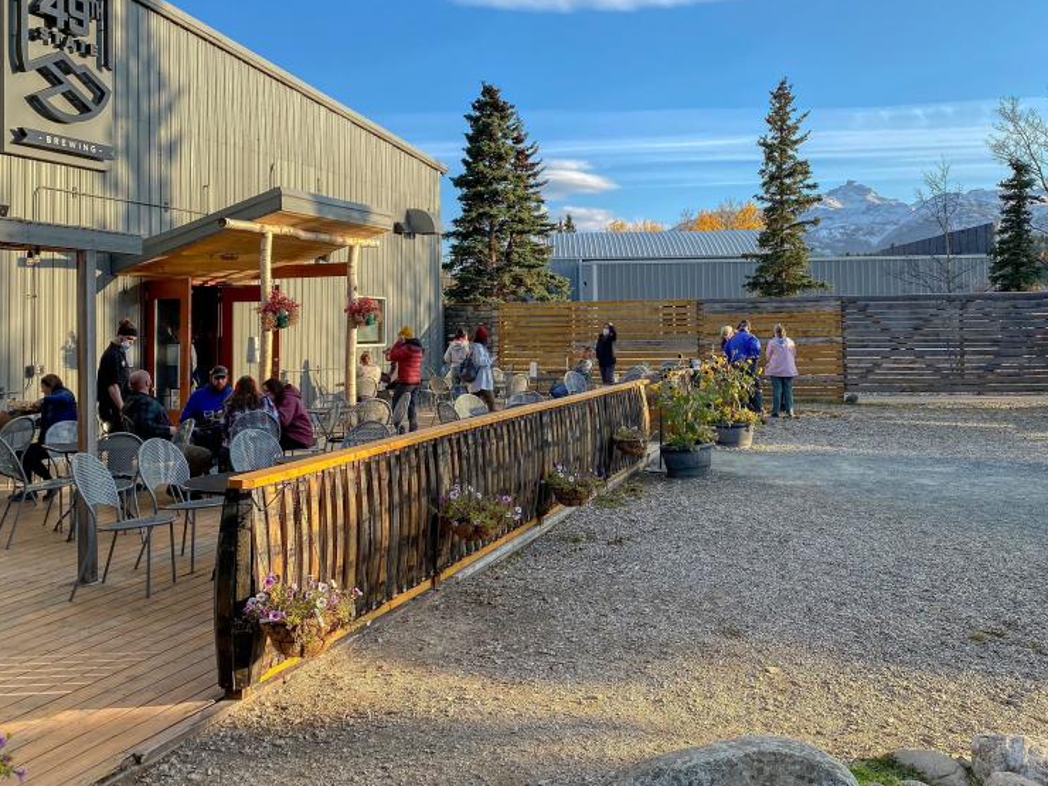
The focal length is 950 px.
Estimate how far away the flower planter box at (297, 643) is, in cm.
421.1
